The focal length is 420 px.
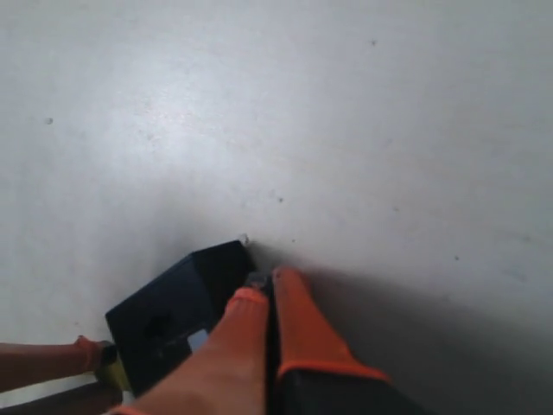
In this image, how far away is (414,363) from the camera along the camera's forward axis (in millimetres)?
115

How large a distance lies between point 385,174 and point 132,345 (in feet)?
0.311

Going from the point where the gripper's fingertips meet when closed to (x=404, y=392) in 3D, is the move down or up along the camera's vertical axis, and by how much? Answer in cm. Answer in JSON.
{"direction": "down", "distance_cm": 2.3}

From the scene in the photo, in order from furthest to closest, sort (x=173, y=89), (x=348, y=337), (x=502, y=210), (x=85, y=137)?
(x=85, y=137) → (x=173, y=89) → (x=348, y=337) → (x=502, y=210)

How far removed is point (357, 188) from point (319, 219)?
0.050ft

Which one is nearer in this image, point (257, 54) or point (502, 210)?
point (502, 210)

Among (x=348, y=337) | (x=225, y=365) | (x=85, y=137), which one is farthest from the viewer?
(x=85, y=137)

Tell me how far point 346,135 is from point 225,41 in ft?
0.182

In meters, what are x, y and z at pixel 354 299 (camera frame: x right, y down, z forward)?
(0.023, 0.031, 0.123)

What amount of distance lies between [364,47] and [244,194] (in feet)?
0.195

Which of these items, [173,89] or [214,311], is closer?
[214,311]

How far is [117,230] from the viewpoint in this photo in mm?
181

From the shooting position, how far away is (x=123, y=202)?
178 mm

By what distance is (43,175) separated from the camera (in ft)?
0.691

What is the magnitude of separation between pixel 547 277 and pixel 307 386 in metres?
0.065

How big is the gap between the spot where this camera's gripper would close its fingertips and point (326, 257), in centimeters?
2.1

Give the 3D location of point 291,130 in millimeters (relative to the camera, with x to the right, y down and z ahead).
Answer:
(5, -19, 132)

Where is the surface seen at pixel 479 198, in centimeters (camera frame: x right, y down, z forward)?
(5.0, 0.2, 10.4)

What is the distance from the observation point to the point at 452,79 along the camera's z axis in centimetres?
10.6

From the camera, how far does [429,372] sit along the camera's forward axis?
113 millimetres

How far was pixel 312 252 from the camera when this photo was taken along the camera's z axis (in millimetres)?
130

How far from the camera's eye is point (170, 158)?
0.162 m

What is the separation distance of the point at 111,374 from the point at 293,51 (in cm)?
13.9

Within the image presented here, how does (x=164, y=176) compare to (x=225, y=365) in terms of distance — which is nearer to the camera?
(x=225, y=365)

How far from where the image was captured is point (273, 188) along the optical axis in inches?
5.38

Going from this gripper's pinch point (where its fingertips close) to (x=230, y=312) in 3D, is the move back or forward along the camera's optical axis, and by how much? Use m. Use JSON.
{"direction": "back", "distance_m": 0.028}

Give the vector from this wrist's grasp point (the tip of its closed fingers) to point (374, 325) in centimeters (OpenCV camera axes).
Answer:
(2.9, 0.6, 0.0)
